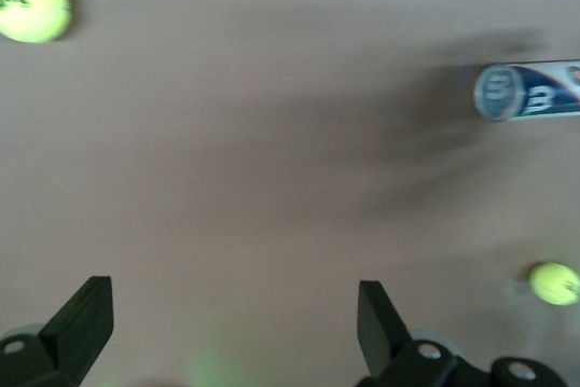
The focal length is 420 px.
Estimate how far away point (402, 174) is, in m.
0.599
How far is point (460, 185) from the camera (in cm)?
63.1
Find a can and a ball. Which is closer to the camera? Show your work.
Can: at (554, 87), depth ≈ 48.3 cm
Ball: at (25, 3), depth ≈ 37.2 cm
Comparison: 37.2 < 48.3
Closer: ball
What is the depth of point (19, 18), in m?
0.376
